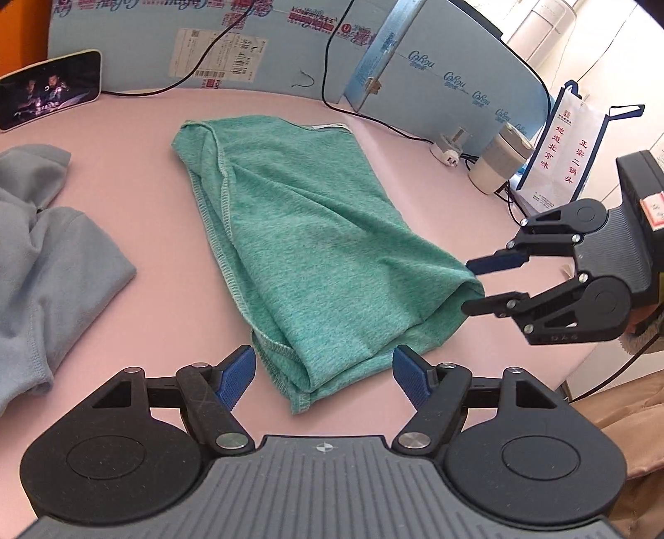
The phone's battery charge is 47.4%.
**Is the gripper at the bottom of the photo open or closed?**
Open

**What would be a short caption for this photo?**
Grippers beside a folded green cloth

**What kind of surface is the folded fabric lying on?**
A pink tabletop

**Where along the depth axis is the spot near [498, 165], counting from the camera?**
Around 50.6 cm.

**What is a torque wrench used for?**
It is used to tighten a bolt or nut to a set amount of torque.

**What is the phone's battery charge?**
The phone's battery charge is 47.4%.

